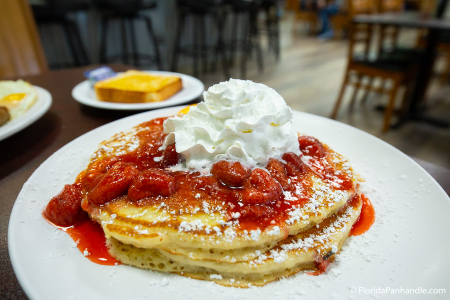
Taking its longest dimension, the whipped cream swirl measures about 8 centimeters.
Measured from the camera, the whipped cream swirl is 24 centimeters away.
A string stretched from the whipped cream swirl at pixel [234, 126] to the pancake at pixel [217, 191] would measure 5 centimeters.
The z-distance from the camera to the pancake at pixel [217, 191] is 23 centimeters.
